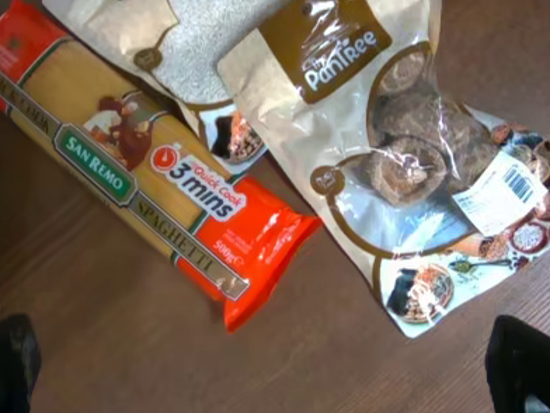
How far is it from the fingertips to the bag seen at column 444, row 193? Measure in cm. 23.7
